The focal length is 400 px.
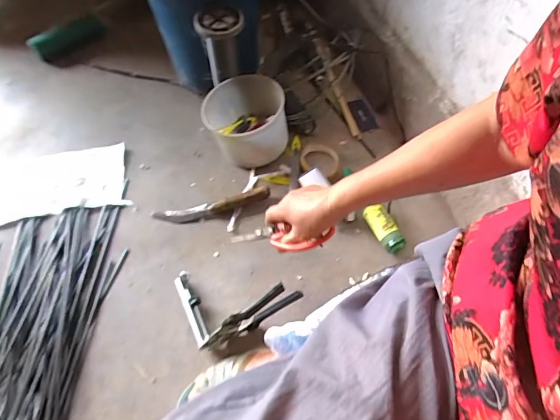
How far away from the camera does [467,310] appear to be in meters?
0.293

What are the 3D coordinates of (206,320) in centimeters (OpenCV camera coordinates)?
(-12.2, 18.5, 67.8)

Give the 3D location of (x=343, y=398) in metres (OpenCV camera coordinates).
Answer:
(0.044, 0.129, 0.275)

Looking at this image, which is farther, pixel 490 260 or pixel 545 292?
pixel 490 260

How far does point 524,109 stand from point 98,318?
684 millimetres

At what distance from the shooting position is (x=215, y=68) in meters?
0.811

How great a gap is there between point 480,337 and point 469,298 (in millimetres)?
32

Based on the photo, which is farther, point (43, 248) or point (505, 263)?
point (43, 248)

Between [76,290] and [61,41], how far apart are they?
25.91 inches

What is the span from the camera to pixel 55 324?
27.03 inches

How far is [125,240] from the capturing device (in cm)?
77.4

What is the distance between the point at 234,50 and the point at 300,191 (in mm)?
347

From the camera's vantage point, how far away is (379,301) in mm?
376

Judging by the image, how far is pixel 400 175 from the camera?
448 millimetres

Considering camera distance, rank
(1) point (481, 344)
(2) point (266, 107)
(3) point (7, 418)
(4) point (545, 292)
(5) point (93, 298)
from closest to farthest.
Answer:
1. (4) point (545, 292)
2. (1) point (481, 344)
3. (3) point (7, 418)
4. (5) point (93, 298)
5. (2) point (266, 107)

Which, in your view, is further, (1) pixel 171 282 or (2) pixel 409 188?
(1) pixel 171 282

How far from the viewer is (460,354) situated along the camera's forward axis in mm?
286

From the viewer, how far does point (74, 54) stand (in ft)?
3.404

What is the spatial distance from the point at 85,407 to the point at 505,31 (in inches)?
33.14

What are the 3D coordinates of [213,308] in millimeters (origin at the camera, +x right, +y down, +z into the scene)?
(-113, 168, 691)

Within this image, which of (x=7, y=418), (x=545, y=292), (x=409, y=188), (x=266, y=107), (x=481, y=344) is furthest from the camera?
(x=266, y=107)

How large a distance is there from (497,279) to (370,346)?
10.4 centimetres

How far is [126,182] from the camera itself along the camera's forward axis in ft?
2.774
